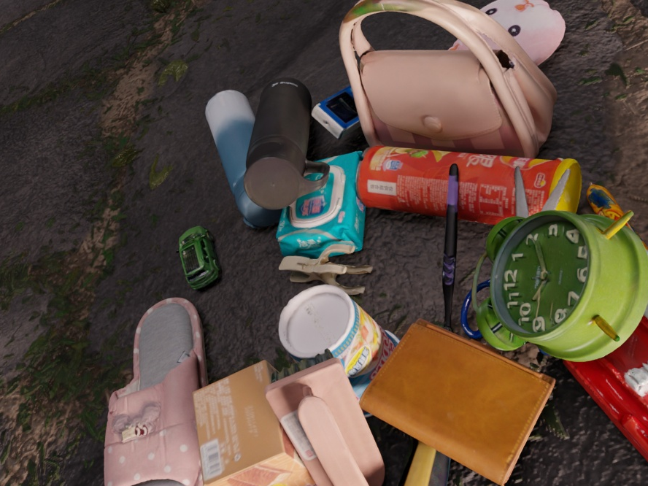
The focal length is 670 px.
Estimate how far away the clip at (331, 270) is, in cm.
70.0
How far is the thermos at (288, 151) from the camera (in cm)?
77.7
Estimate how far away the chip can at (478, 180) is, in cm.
67.3
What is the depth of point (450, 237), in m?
0.617
